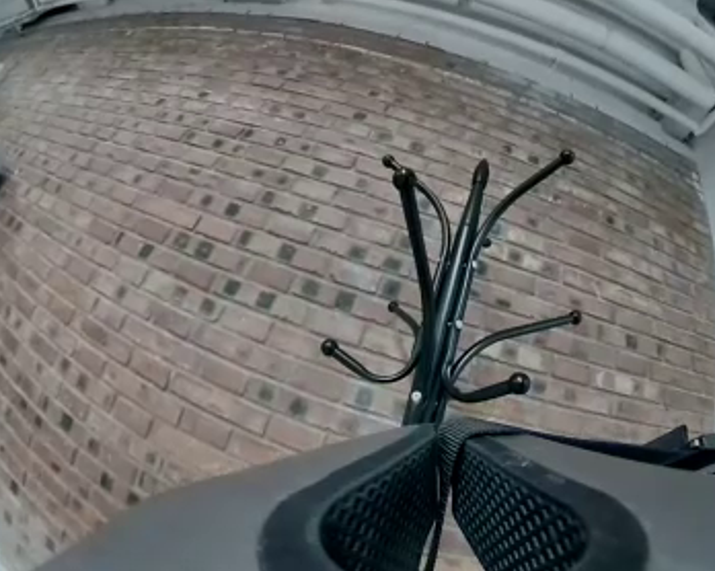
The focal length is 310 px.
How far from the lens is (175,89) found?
0.97 meters

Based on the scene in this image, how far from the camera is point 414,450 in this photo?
92 mm

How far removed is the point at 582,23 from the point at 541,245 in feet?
2.54

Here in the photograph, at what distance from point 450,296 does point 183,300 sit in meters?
0.62

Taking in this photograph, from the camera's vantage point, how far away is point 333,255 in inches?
28.25

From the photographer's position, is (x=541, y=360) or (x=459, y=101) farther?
(x=459, y=101)

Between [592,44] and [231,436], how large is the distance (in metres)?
1.49

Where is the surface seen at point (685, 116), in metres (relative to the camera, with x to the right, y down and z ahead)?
(1.177, -0.656, 0.650)

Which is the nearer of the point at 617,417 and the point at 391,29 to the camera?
the point at 617,417

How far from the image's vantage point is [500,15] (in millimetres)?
772

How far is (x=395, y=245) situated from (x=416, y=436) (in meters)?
0.64

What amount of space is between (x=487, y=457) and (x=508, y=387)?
0.645ft

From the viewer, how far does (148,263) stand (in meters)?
0.75

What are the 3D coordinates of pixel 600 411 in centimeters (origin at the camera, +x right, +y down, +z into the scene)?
(54.5, 30.7, 54.6)

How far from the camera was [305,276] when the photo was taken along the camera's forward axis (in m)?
0.71

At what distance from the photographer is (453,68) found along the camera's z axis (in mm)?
945

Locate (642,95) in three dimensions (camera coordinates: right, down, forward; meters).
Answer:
(0.985, -0.711, 0.702)

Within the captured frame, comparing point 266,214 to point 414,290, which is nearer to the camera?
point 414,290

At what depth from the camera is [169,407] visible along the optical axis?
2.074ft

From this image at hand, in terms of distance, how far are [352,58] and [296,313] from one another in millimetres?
918

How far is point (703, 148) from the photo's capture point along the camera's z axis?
2.418 ft
